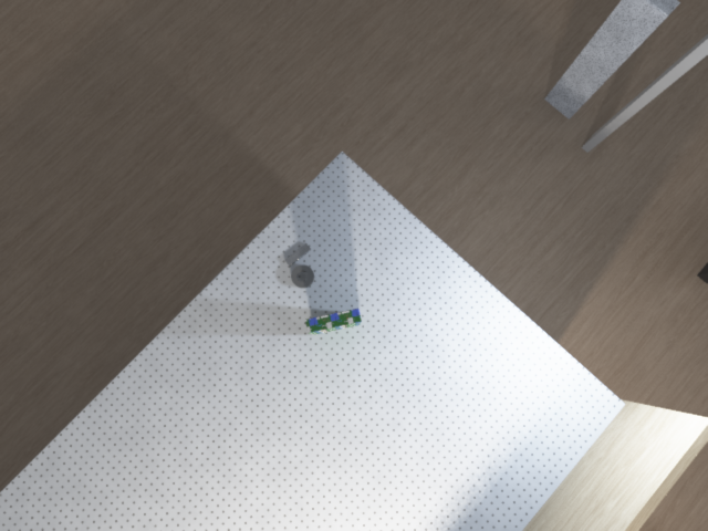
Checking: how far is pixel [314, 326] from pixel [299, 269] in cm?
approximately 25 cm
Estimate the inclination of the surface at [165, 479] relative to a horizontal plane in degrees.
approximately 0 deg
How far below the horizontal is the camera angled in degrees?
approximately 80 deg
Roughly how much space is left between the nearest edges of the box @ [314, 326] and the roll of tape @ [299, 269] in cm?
approximately 10 cm
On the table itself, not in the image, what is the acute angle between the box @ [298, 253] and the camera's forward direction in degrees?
approximately 51 deg
